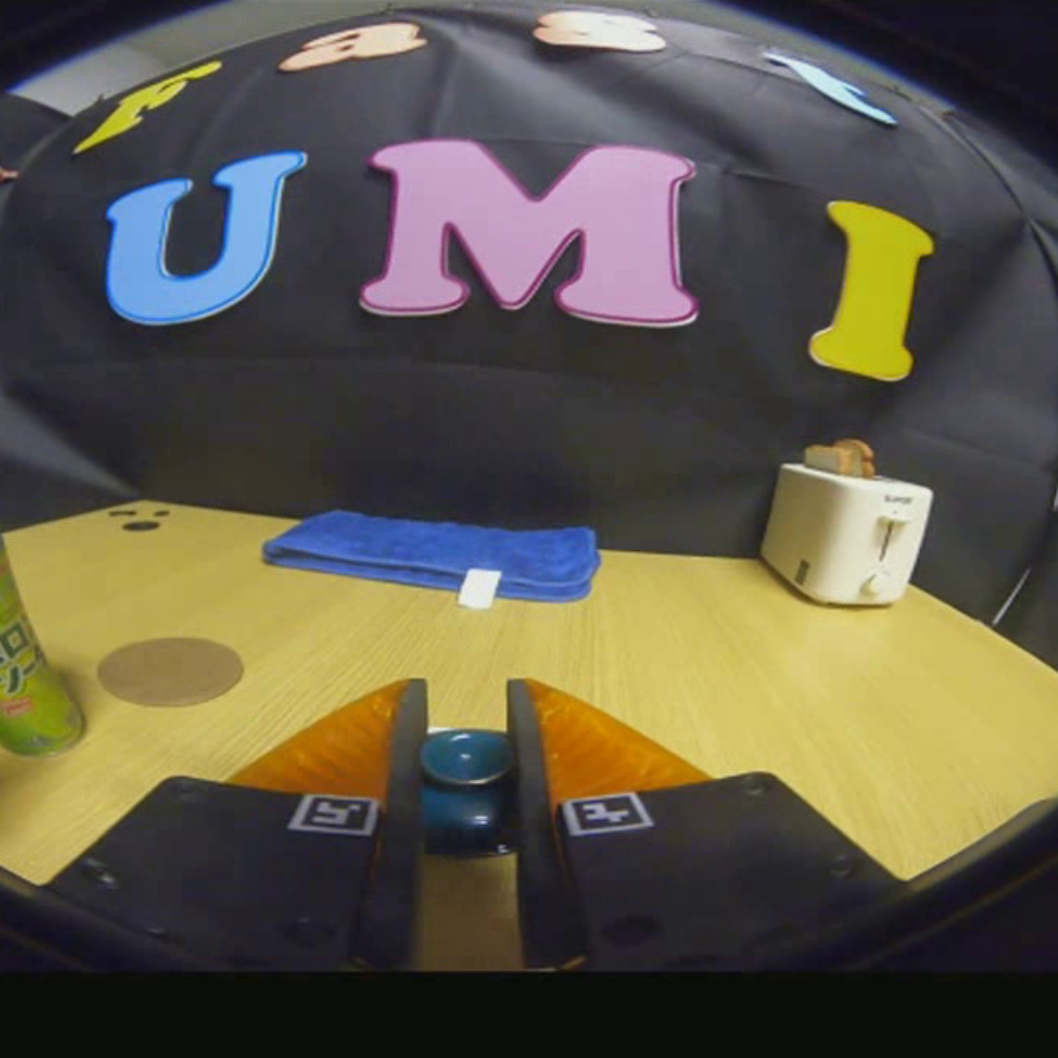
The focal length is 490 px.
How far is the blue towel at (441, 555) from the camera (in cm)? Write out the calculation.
Physical size ≈ 34.6 cm
Edges: (266, 543), (597, 566)
Size in the image = √((597 − 266)² + (566 − 543)²) = 332 px
Distance = focal length × physical size ÷ size in the image = 490 × 34.6 ÷ 332 = 51.1 cm
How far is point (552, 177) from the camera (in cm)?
37.1
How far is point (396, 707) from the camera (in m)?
0.124
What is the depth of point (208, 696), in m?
0.233
